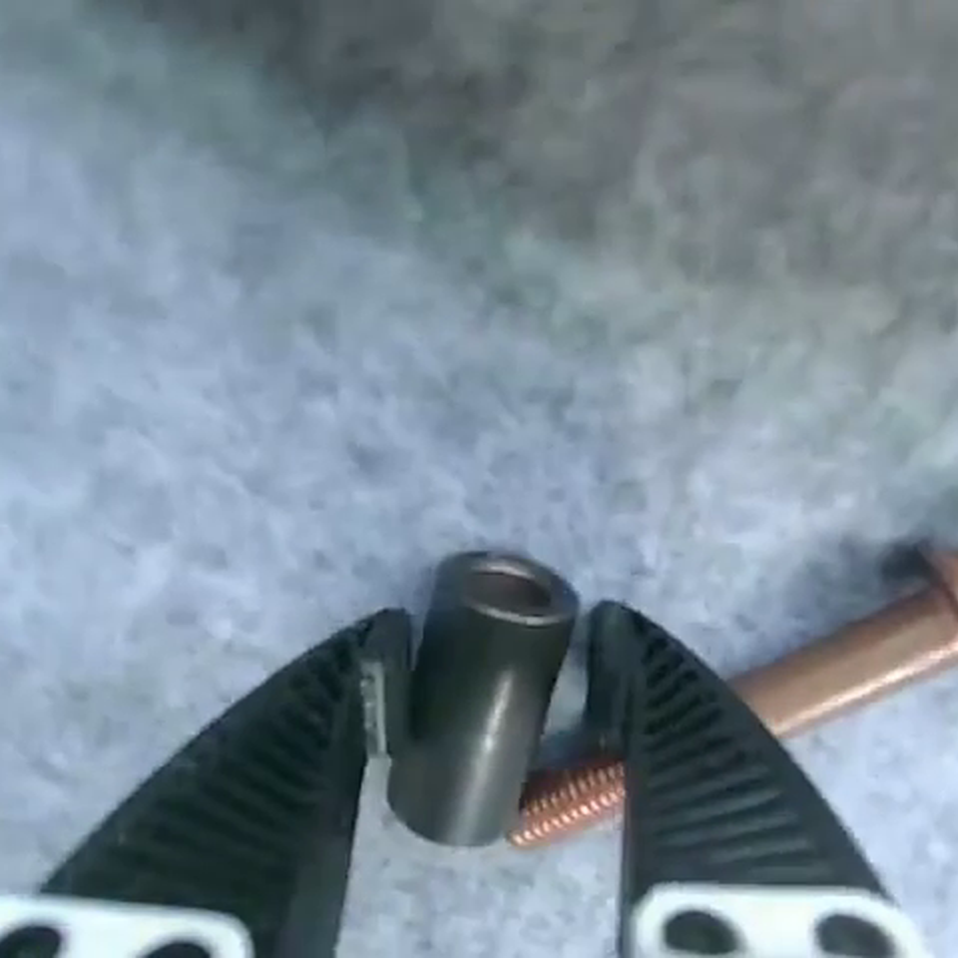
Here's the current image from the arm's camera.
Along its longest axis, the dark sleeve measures 4cm.
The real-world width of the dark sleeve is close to 2cm.
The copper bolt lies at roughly 11cm from the camera.
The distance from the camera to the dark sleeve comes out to 11cm.
